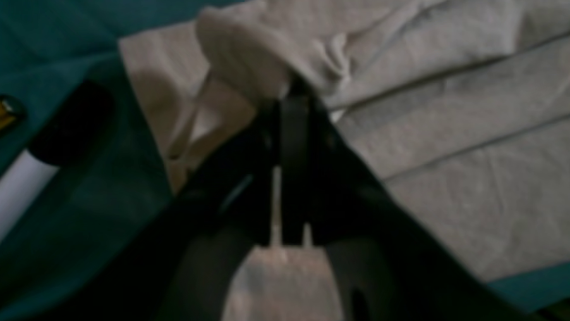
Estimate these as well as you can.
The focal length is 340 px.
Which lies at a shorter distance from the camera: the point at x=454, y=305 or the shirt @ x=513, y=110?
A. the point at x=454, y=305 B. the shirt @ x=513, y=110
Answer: A. the point at x=454, y=305
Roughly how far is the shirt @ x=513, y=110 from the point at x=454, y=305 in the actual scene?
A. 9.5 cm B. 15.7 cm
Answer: B. 15.7 cm
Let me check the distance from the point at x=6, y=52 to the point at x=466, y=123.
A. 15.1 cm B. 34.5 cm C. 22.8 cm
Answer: C. 22.8 cm
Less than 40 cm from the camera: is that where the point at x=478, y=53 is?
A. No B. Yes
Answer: B. Yes
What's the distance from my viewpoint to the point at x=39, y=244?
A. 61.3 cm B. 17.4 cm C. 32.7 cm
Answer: B. 17.4 cm
